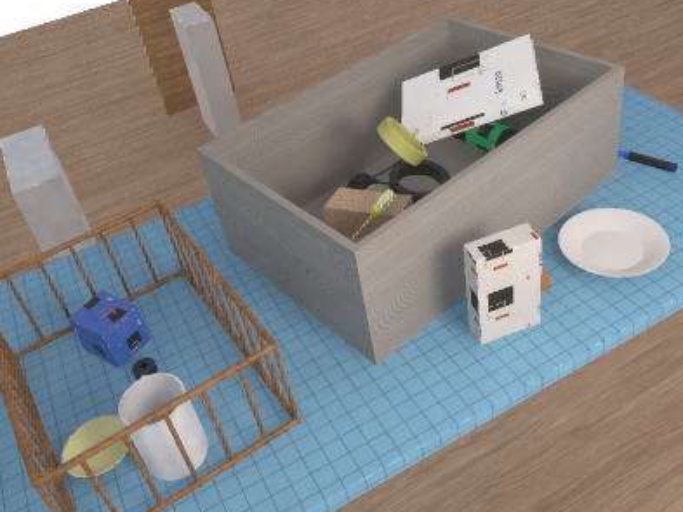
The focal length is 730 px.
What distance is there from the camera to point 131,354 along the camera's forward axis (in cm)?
116.1

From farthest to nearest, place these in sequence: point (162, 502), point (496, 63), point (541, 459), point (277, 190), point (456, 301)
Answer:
point (541, 459) → point (277, 190) → point (496, 63) → point (456, 301) → point (162, 502)

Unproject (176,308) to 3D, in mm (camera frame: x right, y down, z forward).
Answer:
(-275, 86, 1233)

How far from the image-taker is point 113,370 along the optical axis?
115.0cm

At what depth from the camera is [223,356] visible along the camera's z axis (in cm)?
113.5

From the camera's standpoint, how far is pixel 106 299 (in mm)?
1164

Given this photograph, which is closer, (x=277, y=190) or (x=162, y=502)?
(x=162, y=502)

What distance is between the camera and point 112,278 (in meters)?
1.32

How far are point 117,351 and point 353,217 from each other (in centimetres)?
41.4

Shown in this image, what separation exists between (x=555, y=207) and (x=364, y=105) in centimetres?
40.8

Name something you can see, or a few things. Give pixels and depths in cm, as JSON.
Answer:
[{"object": "box", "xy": [503, 283], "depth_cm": 100.4}, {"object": "book", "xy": [471, 91], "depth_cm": 122.6}, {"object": "mug", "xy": [160, 436], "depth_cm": 92.6}]

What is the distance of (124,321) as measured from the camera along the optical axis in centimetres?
112.8

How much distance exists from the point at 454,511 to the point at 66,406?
107.4 centimetres

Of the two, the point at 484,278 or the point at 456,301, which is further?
the point at 456,301

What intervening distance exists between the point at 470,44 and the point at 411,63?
12.5cm

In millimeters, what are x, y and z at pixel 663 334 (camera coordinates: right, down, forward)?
(940, 227, 2128)

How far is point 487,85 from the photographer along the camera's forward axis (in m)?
1.21

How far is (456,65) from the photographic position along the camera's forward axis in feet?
4.23
